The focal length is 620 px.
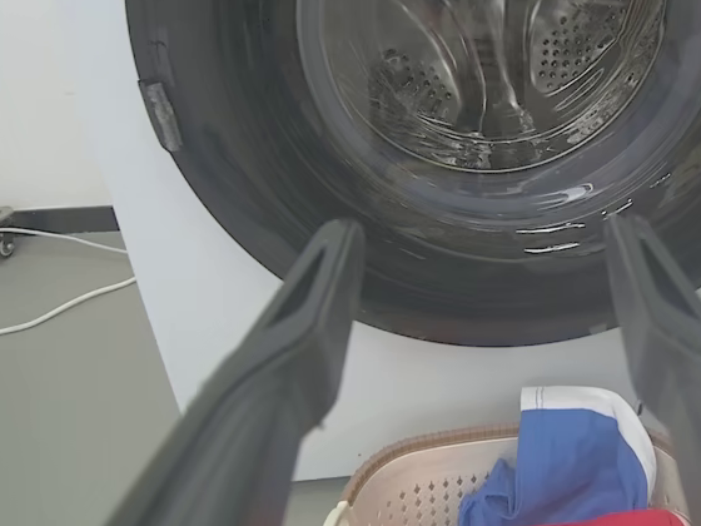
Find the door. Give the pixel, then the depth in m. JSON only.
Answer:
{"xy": [217, 73], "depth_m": 0.424}

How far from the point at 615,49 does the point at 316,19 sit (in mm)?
232

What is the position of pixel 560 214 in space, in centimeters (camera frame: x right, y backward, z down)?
(16.9, -48.7, -3.8)

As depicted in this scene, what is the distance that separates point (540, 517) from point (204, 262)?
33.8 cm

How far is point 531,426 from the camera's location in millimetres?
530

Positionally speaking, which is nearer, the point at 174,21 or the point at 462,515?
the point at 174,21

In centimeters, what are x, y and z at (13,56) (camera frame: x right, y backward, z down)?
(-51.1, -105.9, -32.1)

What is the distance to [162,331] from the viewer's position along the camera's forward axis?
1.914 feet

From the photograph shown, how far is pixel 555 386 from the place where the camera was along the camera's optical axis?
1.929ft

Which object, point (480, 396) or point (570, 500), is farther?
point (480, 396)

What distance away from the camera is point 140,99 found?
45.9 centimetres

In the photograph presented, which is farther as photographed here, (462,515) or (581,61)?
(462,515)

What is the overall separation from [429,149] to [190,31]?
19.5cm

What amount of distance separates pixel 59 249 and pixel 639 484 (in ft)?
3.437

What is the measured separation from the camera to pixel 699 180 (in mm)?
420

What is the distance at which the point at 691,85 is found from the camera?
0.423 m

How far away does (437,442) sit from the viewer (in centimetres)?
55.4

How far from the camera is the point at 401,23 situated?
0.447 meters
